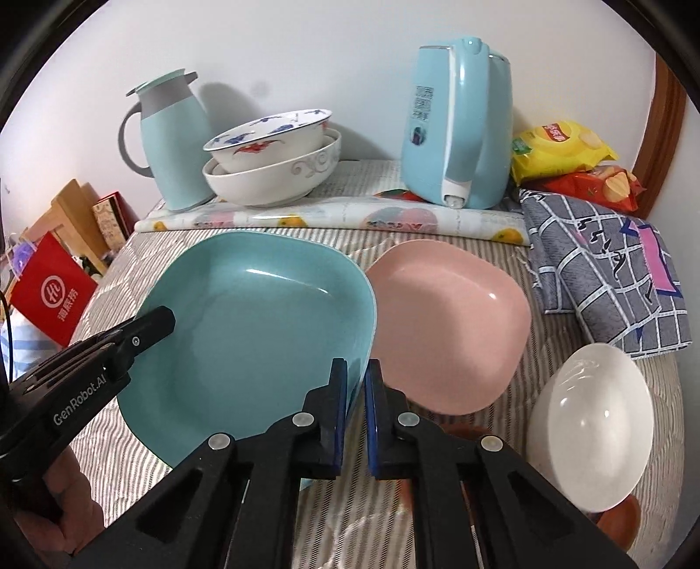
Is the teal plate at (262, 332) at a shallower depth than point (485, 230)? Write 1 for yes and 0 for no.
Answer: 1
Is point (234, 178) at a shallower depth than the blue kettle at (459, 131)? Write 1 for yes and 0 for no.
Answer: 0
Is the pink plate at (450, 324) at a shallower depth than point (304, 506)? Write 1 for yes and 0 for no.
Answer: 0
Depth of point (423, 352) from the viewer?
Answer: I'd say 21 cm.
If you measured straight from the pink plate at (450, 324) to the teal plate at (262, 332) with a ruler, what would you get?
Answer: Straight line: 15 cm.
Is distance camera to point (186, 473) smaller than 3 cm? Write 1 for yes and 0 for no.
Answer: 0
